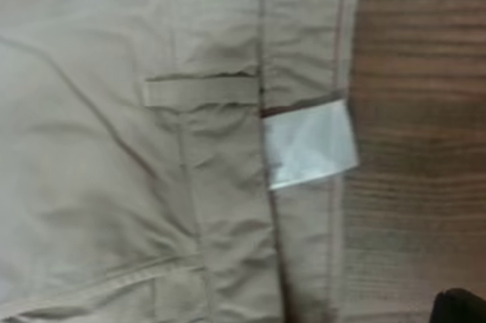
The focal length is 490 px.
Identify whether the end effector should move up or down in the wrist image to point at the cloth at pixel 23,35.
up
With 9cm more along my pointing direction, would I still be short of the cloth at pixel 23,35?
yes
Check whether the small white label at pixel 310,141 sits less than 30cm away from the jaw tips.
yes
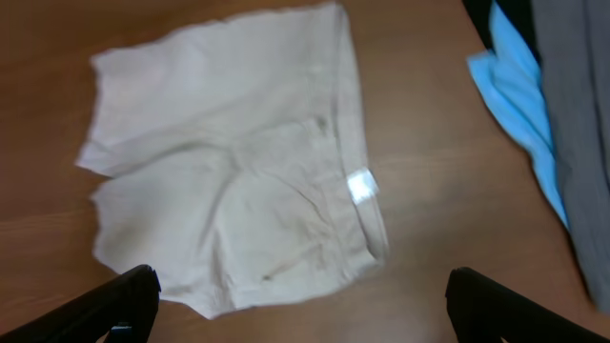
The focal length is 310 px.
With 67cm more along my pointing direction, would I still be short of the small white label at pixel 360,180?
no
